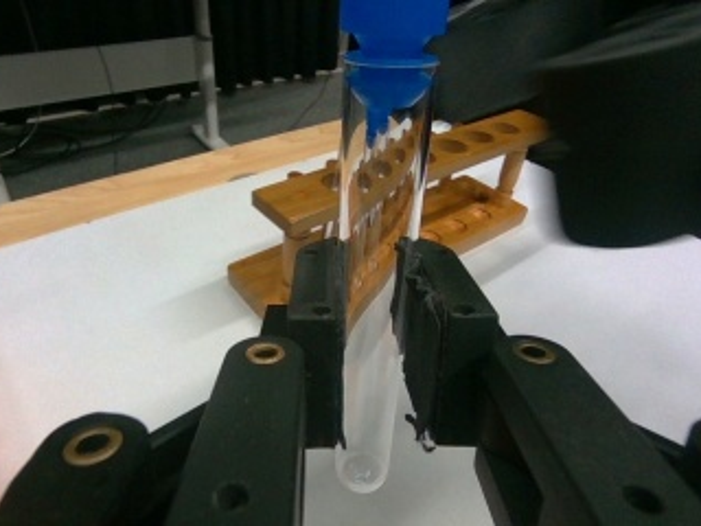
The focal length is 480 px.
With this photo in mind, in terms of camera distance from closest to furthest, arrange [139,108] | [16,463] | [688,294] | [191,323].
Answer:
[16,463] < [191,323] < [688,294] < [139,108]

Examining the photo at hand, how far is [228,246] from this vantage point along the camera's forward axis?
1.120 feet

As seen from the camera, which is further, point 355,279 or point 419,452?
point 419,452

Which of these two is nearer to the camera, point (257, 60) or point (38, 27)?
point (38, 27)

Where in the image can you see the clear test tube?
(377, 272)

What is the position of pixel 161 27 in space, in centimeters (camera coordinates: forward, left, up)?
(187.2, 76.5, 94.9)

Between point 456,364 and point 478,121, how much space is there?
308 millimetres

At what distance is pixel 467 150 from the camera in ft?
1.016

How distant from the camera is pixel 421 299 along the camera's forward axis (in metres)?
0.076

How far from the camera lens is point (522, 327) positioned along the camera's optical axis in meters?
0.306

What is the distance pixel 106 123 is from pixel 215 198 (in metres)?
1.837

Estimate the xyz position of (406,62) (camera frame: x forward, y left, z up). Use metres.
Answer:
(0.063, -0.007, 0.026)

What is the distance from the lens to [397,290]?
0.079 m

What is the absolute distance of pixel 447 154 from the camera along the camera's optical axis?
298 millimetres

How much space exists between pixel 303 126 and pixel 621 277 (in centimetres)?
186.5

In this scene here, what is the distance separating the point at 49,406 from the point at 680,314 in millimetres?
390

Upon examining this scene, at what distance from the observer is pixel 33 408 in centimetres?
22.5

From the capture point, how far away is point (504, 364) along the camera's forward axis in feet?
0.207
